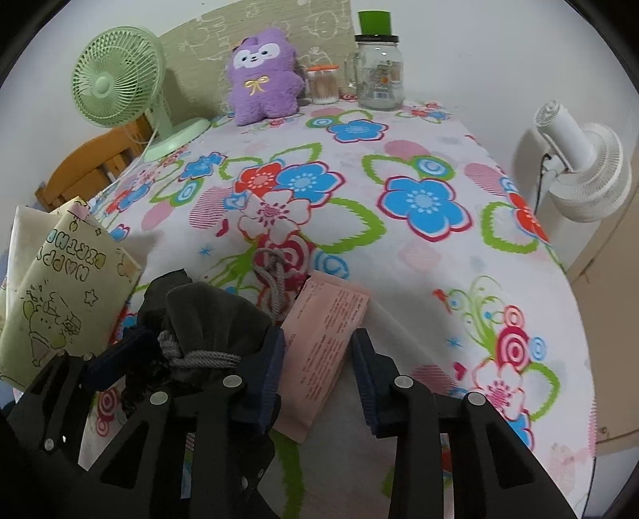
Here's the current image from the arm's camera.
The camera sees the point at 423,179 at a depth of 0.21 m.
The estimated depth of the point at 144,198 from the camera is 0.29 m.
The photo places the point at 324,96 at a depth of 0.39 m.
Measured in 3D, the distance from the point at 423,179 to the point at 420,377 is 0.18 m.
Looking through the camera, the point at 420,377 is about 0.11 m away.
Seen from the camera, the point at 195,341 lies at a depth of 0.11 m.
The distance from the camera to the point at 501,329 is 0.12 m.
